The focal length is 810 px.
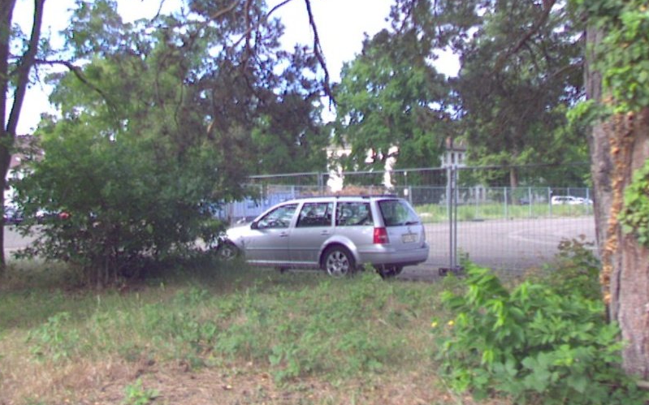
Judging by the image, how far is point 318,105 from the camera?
1245cm

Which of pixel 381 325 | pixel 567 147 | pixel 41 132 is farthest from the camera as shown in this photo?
pixel 567 147

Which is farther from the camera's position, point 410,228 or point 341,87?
point 410,228

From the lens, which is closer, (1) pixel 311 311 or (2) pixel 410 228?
(1) pixel 311 311

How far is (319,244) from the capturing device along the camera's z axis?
13857mm

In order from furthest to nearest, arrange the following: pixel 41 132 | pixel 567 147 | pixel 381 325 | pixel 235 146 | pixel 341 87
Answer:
pixel 567 147 > pixel 341 87 > pixel 235 146 > pixel 41 132 > pixel 381 325

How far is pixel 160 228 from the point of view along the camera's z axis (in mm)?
13319

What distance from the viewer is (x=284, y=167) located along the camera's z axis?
37.9 feet

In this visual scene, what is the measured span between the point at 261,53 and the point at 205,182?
6.22 ft

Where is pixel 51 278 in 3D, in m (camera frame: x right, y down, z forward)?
(-4.10, 1.11, 11.80)

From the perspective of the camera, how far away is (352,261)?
13.5 metres

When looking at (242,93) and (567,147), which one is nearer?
(242,93)

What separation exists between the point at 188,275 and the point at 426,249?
14.2ft

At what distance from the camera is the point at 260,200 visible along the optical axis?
13.5 m

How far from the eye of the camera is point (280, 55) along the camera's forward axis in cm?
1111

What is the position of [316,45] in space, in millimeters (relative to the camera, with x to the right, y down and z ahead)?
(-138, -2150, 11395)

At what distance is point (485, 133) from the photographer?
46.9 ft

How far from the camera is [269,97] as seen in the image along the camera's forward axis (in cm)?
1156

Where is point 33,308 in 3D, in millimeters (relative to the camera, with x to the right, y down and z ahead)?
(-3825, 1349, 10354)

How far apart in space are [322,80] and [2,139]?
4884 millimetres

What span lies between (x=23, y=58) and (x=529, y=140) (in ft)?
28.4

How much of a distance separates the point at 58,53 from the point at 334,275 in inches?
256

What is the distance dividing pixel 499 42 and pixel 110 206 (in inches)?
304
